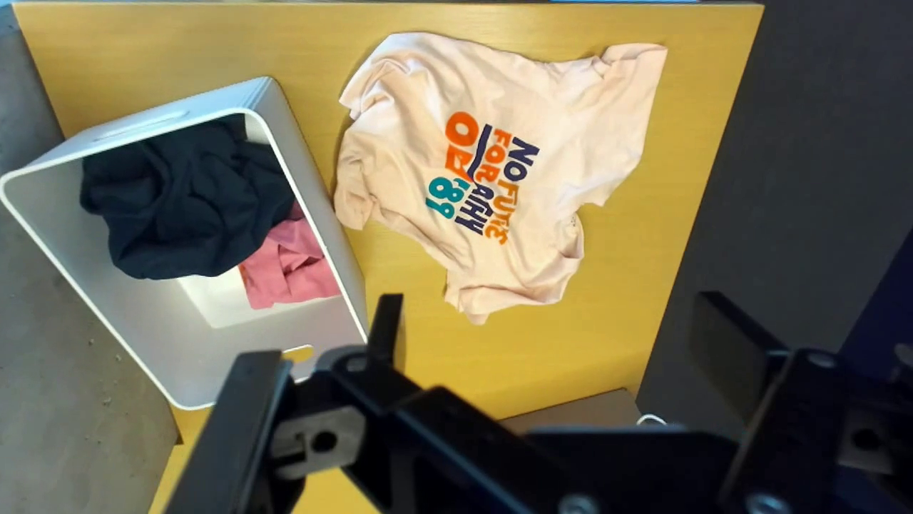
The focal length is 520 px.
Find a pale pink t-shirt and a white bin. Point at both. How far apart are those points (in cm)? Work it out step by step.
Pale pink t-shirt: at (493, 140), depth ≈ 73.1 cm
White bin: at (182, 322), depth ≈ 80.0 cm
Difference across the image ≈ 53.9 cm
Depth difference = 80.0 − 73.1 = 6.9 cm
Distance = √(difference across the image² + depth difference²) = √(53.9² + 6.9²) = 54.3 cm
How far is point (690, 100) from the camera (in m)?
0.741
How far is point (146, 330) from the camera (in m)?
0.716
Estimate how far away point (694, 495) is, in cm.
8.1
